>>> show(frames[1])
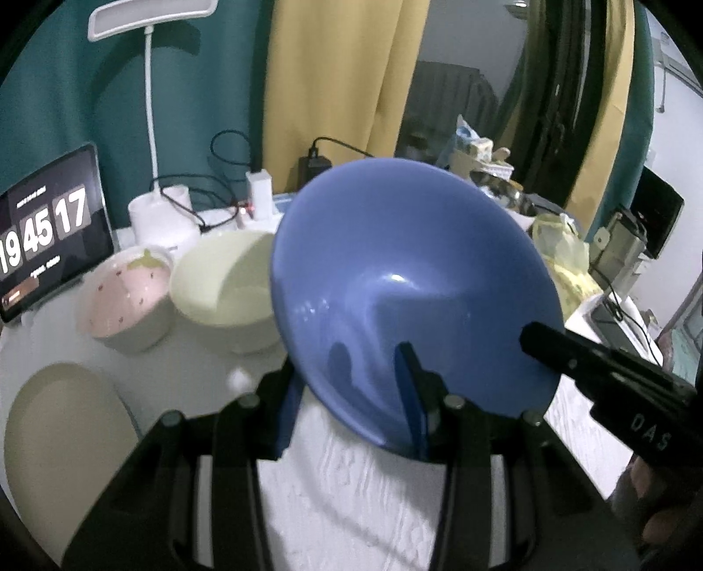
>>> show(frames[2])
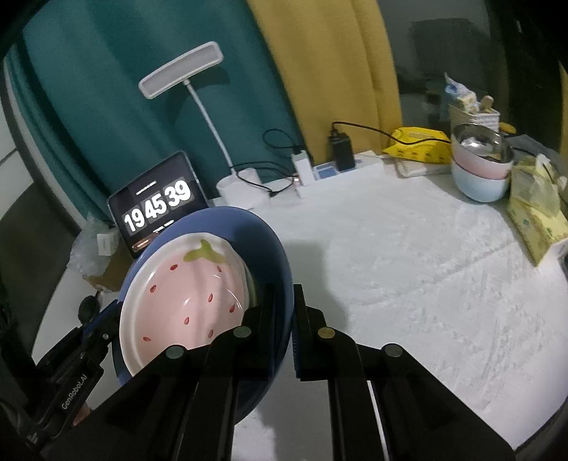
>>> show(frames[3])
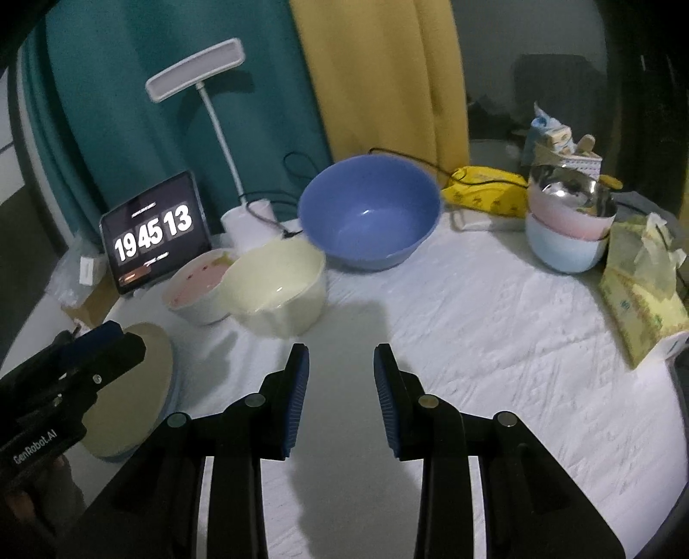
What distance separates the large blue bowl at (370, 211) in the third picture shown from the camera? 13.7 inches
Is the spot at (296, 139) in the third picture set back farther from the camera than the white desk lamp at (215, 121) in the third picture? yes
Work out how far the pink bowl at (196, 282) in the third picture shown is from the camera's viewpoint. 13.7 inches
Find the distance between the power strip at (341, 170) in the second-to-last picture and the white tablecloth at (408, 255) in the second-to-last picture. 8.8 inches
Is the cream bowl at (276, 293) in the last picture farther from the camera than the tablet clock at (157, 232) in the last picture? no
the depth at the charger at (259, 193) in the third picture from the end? 12.3 inches
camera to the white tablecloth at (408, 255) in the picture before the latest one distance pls 10.1 inches
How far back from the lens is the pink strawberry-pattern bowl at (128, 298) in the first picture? 8.6 inches
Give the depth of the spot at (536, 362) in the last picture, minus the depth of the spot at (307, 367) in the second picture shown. 4.5 inches
